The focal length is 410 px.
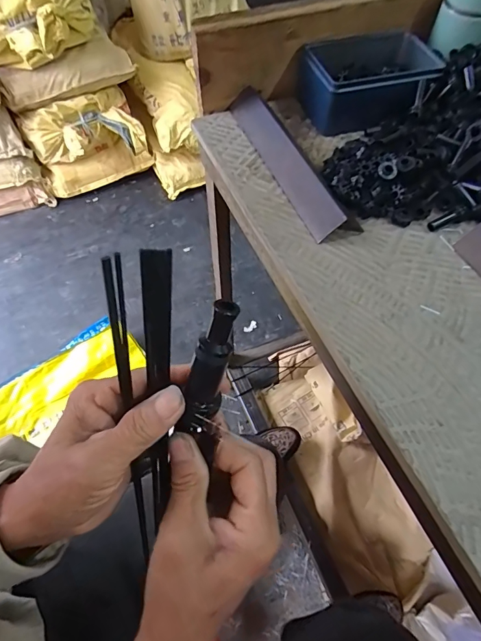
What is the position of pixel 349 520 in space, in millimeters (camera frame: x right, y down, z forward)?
(235, 433, 887)

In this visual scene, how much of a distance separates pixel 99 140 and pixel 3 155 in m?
0.326

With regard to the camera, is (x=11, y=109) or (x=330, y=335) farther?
(x=11, y=109)

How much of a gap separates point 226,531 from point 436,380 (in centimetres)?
20.2

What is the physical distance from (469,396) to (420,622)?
75.7cm

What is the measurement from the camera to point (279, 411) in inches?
39.75

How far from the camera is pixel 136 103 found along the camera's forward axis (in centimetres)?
175.1

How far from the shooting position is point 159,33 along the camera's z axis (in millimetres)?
1483

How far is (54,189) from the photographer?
1.586m

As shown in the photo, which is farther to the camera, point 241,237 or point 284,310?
point 241,237

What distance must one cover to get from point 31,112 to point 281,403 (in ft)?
4.190

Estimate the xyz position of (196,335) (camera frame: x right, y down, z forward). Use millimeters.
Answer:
(-141, 49, 1305)

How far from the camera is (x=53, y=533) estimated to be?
8.56 inches

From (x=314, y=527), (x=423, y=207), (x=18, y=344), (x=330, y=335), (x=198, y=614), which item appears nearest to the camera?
(x=198, y=614)

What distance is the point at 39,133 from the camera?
1422 mm

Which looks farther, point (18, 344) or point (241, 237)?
point (241, 237)

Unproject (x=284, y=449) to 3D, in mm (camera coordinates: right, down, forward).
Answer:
(96, 281, 891)

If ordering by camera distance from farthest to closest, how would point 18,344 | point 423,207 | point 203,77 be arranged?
1. point 18,344
2. point 203,77
3. point 423,207

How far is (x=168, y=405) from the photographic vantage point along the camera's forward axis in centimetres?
21.2

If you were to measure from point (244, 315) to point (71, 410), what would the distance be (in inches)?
43.73

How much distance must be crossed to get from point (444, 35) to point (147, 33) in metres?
1.353

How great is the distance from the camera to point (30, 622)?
0.349 meters

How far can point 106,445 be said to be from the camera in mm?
205
